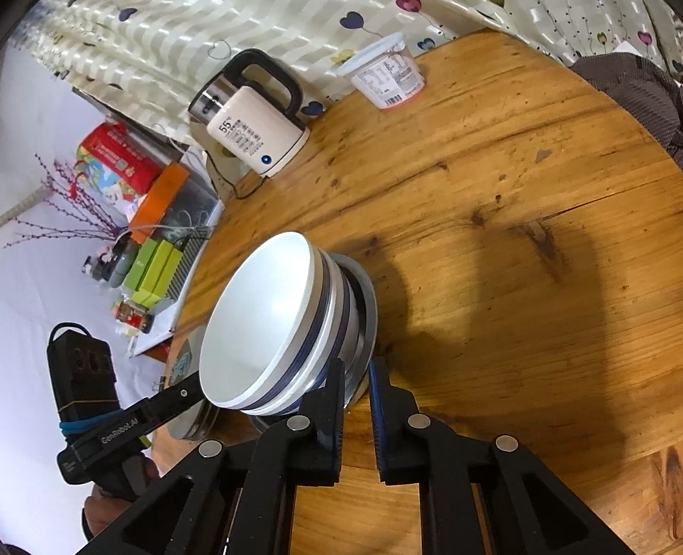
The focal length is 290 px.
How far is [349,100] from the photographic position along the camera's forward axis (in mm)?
514

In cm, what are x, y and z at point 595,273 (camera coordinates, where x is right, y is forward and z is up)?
(13.5, 10.6, 0.4)

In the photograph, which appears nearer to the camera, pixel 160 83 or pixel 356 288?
pixel 356 288

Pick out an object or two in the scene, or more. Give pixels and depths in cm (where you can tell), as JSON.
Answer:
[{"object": "side shelf", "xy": [184, 269], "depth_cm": 67.3}, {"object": "dark cloth", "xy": [666, 102]}, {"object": "metal plate", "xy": [368, 311], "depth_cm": 14.4}]

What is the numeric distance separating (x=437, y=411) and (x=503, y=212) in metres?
0.133

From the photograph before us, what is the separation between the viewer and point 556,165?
148 millimetres

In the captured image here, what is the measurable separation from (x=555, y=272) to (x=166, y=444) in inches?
21.62

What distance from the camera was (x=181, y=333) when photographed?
1.627 ft

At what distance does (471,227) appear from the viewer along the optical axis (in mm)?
178

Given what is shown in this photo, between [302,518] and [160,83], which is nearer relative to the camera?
[302,518]

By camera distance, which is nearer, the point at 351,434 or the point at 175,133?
the point at 351,434

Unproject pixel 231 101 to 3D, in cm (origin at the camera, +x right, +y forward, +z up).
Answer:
(-20.7, 43.0, 33.1)

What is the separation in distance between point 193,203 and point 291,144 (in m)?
0.469

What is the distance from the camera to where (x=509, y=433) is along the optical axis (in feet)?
0.340

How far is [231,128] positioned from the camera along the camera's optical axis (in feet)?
1.507

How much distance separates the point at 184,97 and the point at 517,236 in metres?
0.754

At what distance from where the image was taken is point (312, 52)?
463mm

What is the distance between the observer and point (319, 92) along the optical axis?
0.540 metres
